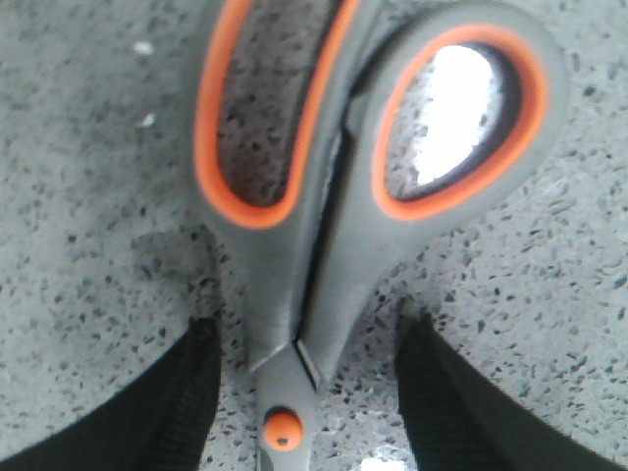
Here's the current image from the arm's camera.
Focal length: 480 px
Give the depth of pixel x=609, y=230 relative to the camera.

12.0cm

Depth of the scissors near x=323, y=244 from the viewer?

11.6cm

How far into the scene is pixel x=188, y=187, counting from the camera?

11.8cm

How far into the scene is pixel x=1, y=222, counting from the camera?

12.7cm

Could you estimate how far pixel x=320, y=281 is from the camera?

11.8cm

